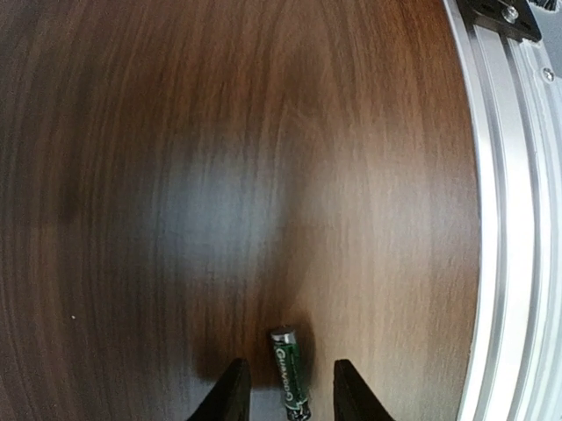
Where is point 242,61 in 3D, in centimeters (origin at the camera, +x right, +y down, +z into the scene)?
(-2.1, -7.4, 12.4)

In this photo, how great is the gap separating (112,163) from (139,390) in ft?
0.35

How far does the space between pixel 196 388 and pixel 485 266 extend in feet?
0.48

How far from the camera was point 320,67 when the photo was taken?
125 millimetres

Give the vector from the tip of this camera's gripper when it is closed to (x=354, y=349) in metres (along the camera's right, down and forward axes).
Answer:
(0.027, 0.003, 0.023)

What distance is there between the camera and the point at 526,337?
0.393 feet

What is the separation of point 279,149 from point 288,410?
0.11m

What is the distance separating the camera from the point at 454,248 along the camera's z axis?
122 millimetres

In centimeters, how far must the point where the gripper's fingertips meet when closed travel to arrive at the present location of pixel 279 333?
1.9

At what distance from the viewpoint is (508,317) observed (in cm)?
12.0

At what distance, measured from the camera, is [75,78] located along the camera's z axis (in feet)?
0.39

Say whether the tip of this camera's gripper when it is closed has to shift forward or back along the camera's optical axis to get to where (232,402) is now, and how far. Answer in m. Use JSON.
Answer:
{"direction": "back", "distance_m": 0.027}

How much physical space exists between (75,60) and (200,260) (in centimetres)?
13.5

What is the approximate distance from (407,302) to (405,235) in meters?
0.03

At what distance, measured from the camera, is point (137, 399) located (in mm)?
109

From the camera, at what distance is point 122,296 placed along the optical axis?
4.45 inches

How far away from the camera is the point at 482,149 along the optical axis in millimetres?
126

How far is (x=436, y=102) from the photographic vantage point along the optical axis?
127 mm

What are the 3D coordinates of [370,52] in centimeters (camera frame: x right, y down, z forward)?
(4.0, -8.3, 12.7)

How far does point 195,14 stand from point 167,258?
0.12 meters

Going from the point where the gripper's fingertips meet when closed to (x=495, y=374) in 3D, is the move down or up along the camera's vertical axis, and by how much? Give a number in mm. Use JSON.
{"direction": "down", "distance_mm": 32}

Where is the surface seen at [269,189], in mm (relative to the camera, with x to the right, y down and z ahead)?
(-8, -12, 120)
